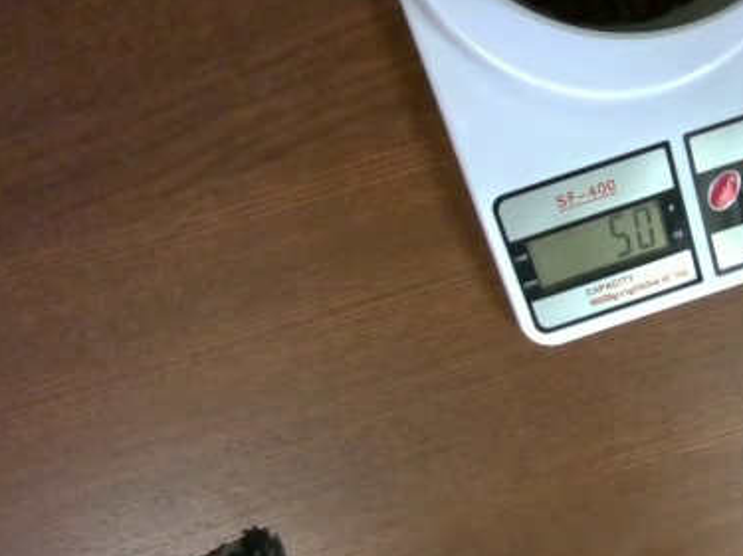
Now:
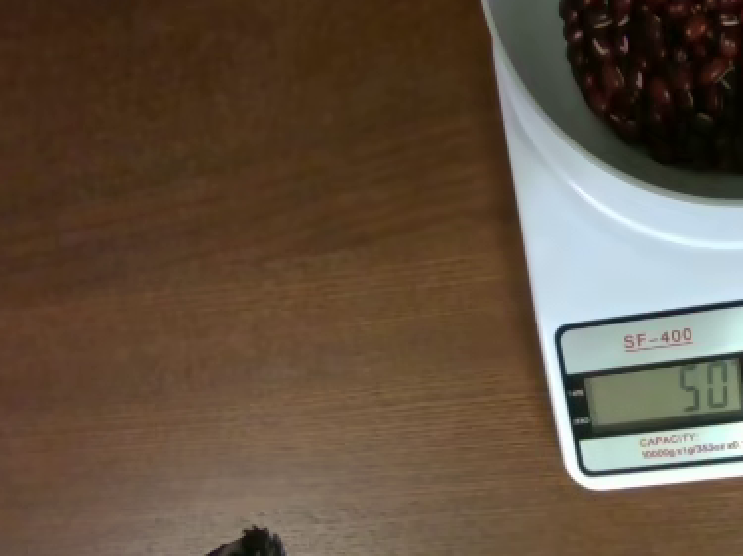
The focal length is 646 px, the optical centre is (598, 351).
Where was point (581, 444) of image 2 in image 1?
[534, 304]
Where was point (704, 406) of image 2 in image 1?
[635, 249]
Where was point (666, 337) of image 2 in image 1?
[593, 190]
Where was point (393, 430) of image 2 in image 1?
[347, 336]
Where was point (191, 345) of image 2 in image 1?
[109, 296]
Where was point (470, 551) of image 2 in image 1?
[446, 432]
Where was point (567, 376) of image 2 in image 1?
[510, 244]
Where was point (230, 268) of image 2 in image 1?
[134, 207]
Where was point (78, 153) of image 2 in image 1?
out of view
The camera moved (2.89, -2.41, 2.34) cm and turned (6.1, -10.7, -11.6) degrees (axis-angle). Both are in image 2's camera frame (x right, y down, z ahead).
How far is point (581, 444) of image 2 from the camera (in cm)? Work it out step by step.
In image 1: (534, 304)
Lens distortion: small
With the camera's turn undone = (534, 304) rotated by (-6.1, 10.7, 11.6) degrees = (658, 373)
Parallax in x = 658 − 581 = 77 px
Pixels from centre = 658 − 598 = 60 px
Depth = (focal length × move right − pixels from centre × move ahead) / parallax = (646 × 2.89 − 60 × 2.34) / 77 = (1866.94 − 140.4) / 77 = 1726.54 / 77 = 22.4 cm
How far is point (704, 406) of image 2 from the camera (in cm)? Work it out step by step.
In image 1: (635, 249)
Lens distortion: small
With the camera's turn undone = (635, 249) rotated by (-6.1, 10.7, 11.6) degrees = (770, 338)
Parallax in y = 338 − 406 = -68 px
Pixels from centre = 338 − 351 = -13 px
Depth = (focal length × move down − pixels from centre × move ahead) / parallax = (646 × (-2.41) − (-13) × 2.34) / (-68) = (-1556.86 − (-30.42)) / (-68) = -1526.44 / (-68) = 22.4 cm
